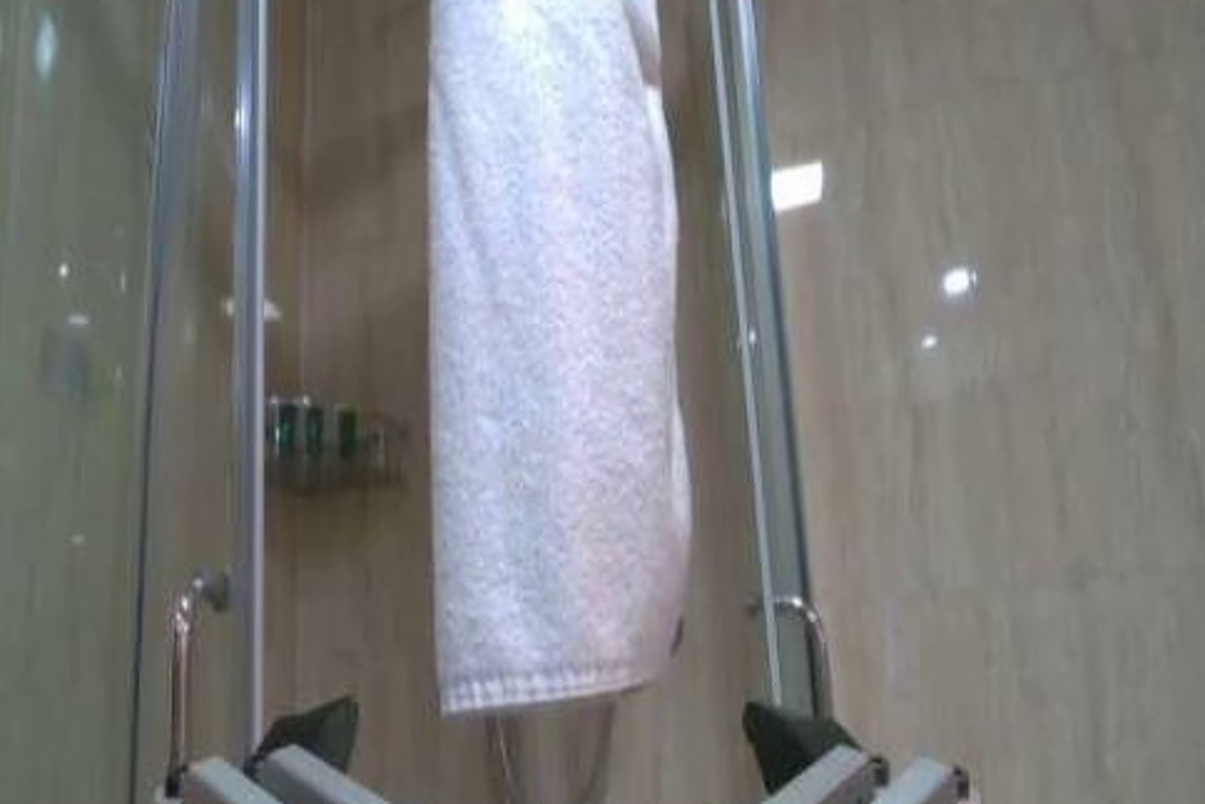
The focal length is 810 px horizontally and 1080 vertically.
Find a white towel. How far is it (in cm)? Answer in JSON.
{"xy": [561, 491], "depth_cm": 47.8}
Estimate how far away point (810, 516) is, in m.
1.18
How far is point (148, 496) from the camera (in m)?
0.56
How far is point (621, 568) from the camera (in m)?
0.48
